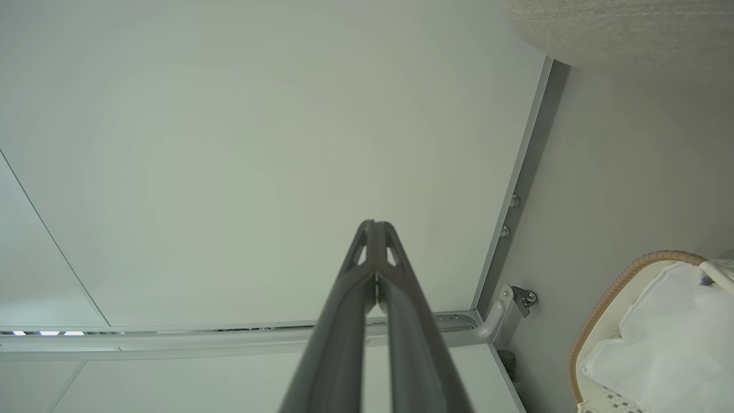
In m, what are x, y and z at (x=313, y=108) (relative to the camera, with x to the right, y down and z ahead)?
(-0.110, -0.202, 0.581)

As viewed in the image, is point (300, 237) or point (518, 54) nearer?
point (518, 54)

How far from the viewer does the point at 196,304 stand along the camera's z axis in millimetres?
807

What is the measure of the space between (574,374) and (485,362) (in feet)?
1.227

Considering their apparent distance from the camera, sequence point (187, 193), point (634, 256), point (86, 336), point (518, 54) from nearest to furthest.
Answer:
point (634, 256) → point (518, 54) → point (187, 193) → point (86, 336)

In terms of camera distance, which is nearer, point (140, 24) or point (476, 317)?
point (140, 24)

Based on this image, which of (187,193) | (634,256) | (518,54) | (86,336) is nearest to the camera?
(634,256)

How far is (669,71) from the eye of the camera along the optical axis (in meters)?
0.172

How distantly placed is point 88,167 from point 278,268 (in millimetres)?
474

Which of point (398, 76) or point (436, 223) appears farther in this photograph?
point (436, 223)

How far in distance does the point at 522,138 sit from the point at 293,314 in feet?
2.591

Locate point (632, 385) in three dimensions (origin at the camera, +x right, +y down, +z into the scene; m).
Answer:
(0.384, 0.258, 0.381)

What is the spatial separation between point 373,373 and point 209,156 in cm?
65.6

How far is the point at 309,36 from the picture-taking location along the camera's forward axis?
51.8 cm

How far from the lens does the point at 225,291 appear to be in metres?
0.793

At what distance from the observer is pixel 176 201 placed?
0.638 m

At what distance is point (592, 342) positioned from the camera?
1.311 ft

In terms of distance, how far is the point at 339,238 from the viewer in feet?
2.435

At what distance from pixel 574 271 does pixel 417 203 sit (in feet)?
1.215

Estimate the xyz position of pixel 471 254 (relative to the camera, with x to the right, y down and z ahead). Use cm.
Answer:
(30.3, 14.1, 81.1)

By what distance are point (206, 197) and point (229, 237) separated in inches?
4.68

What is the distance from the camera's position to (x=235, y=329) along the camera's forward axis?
0.861 m

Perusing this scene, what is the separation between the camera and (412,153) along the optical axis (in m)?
0.645
